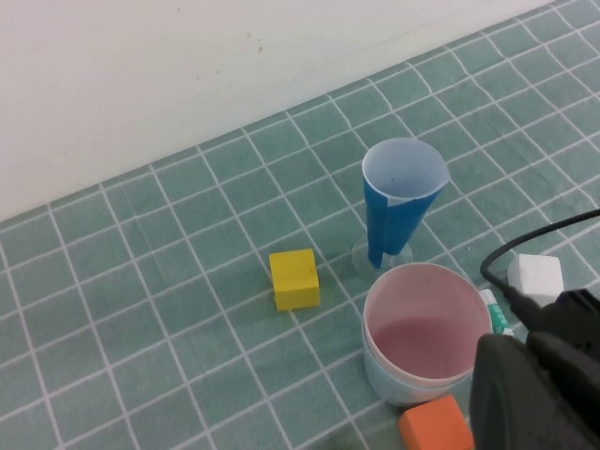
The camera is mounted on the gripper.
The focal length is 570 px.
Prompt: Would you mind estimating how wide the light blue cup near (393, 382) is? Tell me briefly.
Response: Close to 3.1 inches.

